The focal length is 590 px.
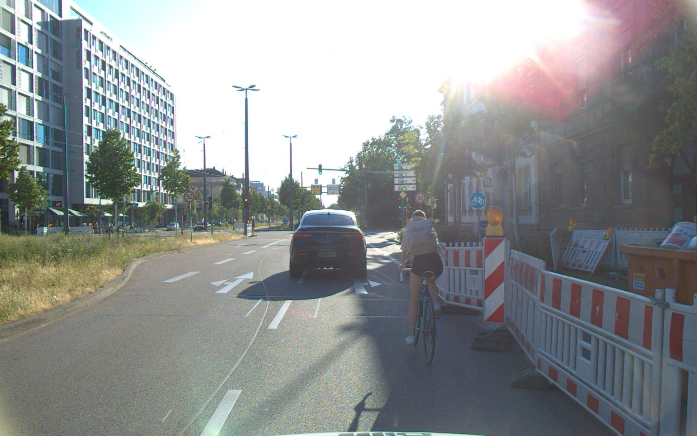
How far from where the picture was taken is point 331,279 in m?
14.9

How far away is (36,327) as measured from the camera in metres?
7.93

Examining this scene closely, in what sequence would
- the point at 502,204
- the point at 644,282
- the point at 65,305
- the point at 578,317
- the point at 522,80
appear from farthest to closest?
1. the point at 502,204
2. the point at 522,80
3. the point at 65,305
4. the point at 644,282
5. the point at 578,317

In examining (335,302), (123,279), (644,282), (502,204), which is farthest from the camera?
(502,204)

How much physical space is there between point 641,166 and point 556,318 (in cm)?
1497

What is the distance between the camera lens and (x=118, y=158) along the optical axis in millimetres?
27023

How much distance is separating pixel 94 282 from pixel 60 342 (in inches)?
224

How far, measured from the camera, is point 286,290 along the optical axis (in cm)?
1267

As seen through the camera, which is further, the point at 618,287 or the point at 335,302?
the point at 335,302

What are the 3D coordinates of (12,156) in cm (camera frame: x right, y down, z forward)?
(-1053, -170, 1807)

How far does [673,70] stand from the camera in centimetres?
816

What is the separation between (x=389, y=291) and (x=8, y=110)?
1340 cm

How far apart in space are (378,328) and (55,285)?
730 cm

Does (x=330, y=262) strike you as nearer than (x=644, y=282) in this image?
No

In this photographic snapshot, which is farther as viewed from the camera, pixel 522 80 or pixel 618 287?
pixel 522 80

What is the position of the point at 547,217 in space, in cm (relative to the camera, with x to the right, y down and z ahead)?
(878, 11, 2655)

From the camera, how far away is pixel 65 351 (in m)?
6.67

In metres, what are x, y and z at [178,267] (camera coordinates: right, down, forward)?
(-5.51, 1.59, 18.38)

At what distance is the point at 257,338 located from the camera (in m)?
7.39

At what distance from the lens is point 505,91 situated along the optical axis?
61.0 ft

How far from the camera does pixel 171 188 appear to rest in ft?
122

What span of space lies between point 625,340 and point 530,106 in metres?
15.2

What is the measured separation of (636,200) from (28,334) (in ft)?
56.5
